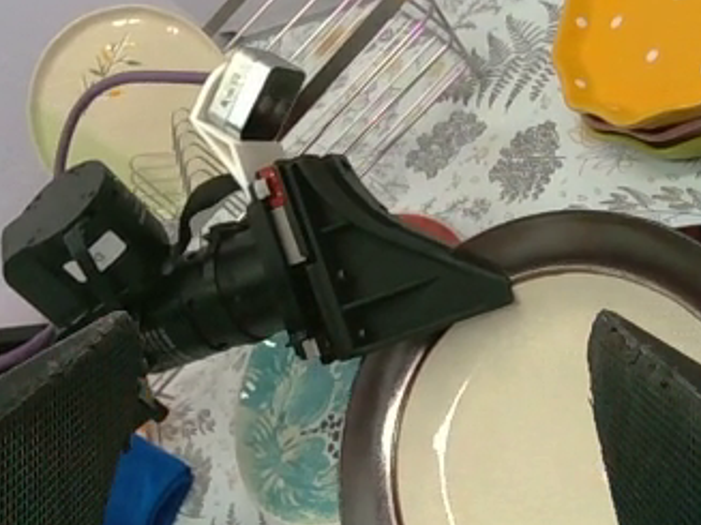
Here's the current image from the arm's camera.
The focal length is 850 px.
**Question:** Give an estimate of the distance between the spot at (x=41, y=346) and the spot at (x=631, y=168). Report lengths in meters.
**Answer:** around 0.340 m

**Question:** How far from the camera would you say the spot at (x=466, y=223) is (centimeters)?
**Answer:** around 56.9 cm

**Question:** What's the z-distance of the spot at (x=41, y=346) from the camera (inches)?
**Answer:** around 16.9 in

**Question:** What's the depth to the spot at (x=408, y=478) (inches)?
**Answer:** around 15.9 in

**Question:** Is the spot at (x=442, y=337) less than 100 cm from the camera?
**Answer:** yes

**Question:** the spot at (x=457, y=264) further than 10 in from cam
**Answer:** yes

